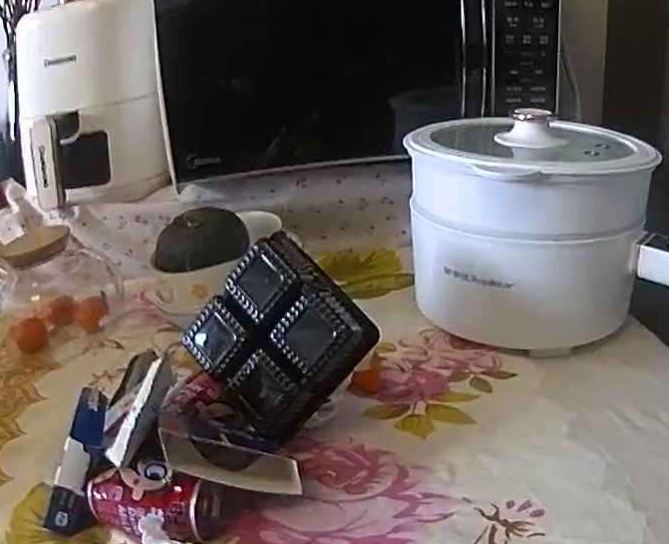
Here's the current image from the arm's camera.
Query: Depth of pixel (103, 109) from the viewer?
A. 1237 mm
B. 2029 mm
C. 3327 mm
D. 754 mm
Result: D
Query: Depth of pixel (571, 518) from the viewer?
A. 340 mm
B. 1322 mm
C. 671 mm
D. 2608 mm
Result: A
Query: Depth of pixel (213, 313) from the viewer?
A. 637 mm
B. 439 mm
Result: B
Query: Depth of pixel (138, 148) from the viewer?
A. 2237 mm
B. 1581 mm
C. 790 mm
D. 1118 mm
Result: C
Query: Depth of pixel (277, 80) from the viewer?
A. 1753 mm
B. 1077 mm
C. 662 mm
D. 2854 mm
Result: C
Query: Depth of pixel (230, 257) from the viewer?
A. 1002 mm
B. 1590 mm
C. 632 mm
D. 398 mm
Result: C
